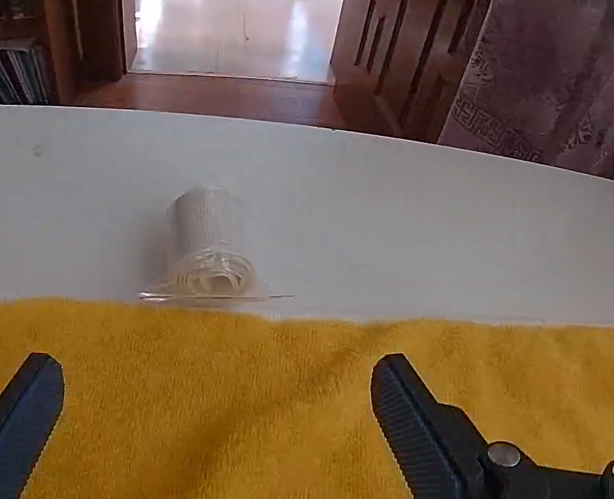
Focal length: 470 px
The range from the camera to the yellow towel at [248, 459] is 5.9in.
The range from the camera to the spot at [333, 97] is 60.5in.
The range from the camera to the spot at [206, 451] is 5.8in.
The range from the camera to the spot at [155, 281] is 7.5in.
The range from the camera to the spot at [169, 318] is 7.0in.
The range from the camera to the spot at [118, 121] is 10.3in.
